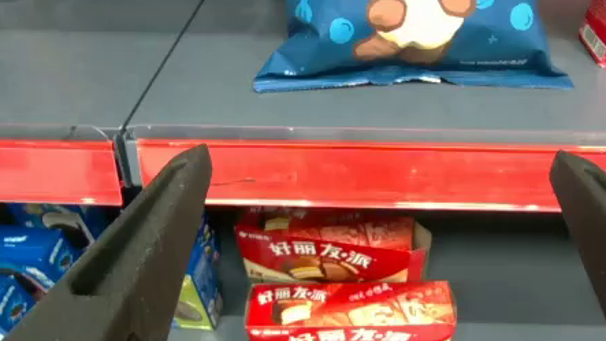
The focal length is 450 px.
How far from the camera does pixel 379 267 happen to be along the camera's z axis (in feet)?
1.926

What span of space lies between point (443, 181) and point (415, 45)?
9.0cm

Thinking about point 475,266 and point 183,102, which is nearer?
point 183,102

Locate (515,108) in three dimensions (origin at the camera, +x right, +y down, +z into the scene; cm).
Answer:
(13.4, -3.9, 27.0)

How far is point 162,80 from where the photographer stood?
0.325m

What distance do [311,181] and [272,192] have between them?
25 mm

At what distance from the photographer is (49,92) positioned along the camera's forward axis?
324 mm

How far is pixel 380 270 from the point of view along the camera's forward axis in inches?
23.23

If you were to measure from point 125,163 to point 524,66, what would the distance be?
268mm

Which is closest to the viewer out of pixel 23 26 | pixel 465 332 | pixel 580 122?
pixel 580 122

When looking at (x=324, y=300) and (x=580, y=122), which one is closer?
(x=580, y=122)

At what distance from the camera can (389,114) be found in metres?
0.275

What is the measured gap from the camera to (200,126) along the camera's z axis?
0.922 ft

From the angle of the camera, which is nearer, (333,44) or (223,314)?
(333,44)

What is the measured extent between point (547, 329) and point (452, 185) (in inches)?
17.49

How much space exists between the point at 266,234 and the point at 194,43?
0.298 m

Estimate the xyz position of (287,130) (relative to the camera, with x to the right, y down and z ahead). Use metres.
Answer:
(-0.008, -0.024, 0.272)

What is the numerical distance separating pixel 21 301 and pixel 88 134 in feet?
1.342

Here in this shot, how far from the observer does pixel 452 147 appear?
25.5 centimetres

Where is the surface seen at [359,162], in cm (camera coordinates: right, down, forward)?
(3.4, -0.5, 26.6)

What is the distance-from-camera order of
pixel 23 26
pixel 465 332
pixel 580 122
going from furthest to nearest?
1. pixel 465 332
2. pixel 23 26
3. pixel 580 122

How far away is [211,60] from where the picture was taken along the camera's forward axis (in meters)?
0.339

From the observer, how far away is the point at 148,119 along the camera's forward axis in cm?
29.0
